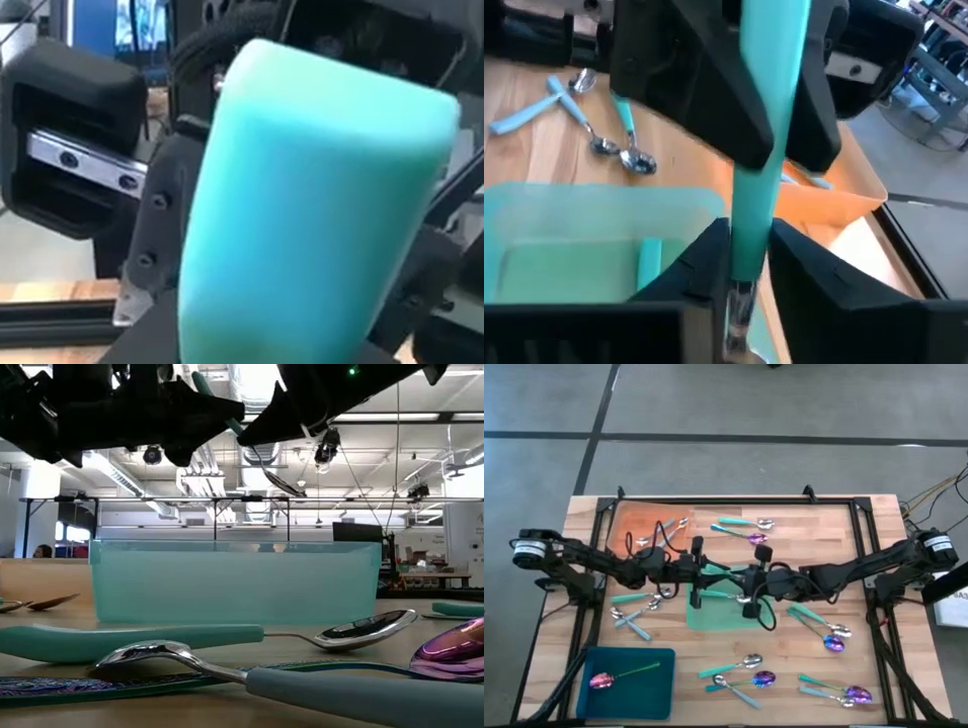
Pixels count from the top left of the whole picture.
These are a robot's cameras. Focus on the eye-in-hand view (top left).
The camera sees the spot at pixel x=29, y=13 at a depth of 1.095 meters.
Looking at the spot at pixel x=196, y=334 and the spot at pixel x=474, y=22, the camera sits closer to the spot at pixel x=196, y=334.
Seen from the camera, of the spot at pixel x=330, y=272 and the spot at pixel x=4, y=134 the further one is the spot at pixel x=4, y=134.
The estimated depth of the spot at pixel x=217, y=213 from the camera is 0.062 meters.
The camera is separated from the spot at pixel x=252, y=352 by 0.068 meters.
